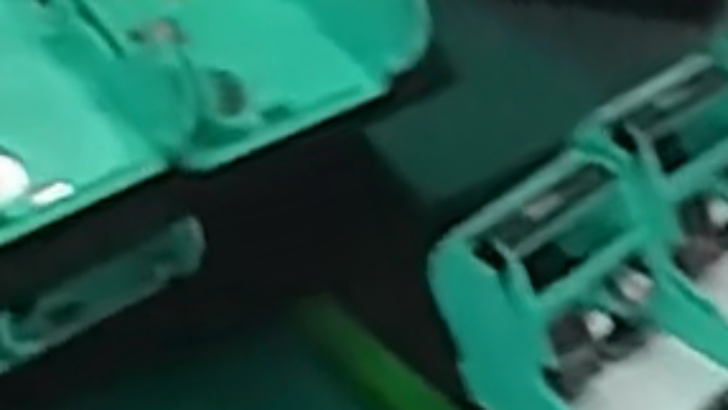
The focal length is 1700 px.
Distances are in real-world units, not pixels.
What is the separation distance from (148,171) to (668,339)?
19.7cm

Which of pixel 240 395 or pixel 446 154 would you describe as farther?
pixel 446 154

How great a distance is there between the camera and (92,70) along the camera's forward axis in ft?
1.814

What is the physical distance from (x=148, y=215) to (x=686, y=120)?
8.20 inches

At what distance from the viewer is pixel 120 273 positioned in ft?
1.840

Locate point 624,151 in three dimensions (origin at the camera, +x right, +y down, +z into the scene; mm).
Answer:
(93, -19, 612)

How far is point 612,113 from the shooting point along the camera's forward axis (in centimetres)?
62.1

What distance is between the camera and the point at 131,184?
54.0cm

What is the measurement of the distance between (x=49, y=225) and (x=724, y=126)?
0.838ft

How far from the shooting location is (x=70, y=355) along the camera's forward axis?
582 mm

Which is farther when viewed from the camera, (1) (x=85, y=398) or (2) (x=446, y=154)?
(2) (x=446, y=154)

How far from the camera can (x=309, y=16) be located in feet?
1.954

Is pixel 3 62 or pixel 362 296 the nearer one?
pixel 3 62

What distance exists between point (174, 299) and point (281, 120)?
8.8cm

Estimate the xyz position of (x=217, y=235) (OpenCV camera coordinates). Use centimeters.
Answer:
(-5.1, 1.1, 58.6)

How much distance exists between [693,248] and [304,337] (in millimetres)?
152

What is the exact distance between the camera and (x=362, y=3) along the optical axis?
1.884 ft

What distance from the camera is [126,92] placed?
1.722 feet

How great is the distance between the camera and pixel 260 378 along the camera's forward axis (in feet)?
1.932

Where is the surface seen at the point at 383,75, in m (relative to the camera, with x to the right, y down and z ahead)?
(0.006, -0.042, 0.551)

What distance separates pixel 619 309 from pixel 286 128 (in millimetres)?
135
